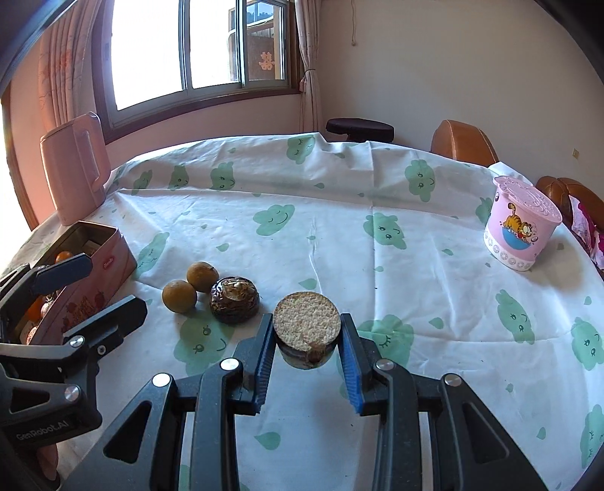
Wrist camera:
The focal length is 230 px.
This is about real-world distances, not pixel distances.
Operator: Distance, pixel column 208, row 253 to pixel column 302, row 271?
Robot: 0.10 metres
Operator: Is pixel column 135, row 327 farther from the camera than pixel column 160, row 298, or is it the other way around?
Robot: pixel column 160, row 298
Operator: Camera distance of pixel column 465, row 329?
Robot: 0.15 metres
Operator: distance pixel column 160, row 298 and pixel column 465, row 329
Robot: 0.26 metres
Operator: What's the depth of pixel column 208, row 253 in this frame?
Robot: 0.22 metres
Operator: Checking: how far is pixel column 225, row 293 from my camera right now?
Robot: 0.15 metres
